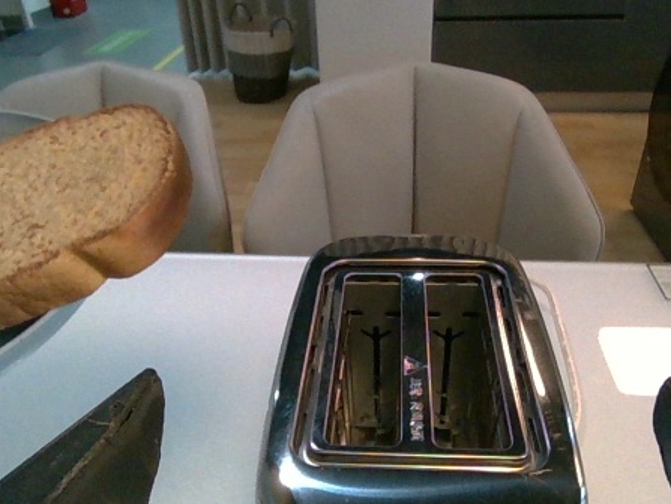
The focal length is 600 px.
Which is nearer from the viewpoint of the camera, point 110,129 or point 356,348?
point 110,129

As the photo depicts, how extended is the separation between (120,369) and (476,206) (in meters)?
0.540

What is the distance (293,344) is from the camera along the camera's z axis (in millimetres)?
338

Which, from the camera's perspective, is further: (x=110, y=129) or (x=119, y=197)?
(x=110, y=129)

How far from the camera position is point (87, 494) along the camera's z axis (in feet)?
0.251

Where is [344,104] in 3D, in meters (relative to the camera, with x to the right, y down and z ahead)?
(0.013, -0.212, 0.862)

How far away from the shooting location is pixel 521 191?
2.772 feet

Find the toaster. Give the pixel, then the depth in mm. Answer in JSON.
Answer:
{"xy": [427, 390], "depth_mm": 298}

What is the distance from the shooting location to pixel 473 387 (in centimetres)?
40.9

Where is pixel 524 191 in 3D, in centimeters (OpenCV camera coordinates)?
(27.0, -8.7, 84.3)

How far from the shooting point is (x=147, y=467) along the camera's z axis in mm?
94

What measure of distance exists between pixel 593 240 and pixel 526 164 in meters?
0.142

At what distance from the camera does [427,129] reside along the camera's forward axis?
0.873 metres

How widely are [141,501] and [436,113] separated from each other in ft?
2.720

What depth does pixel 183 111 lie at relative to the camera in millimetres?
905

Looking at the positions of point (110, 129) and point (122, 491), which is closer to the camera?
point (122, 491)

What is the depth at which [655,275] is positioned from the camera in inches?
27.52

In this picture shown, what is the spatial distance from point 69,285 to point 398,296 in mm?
236
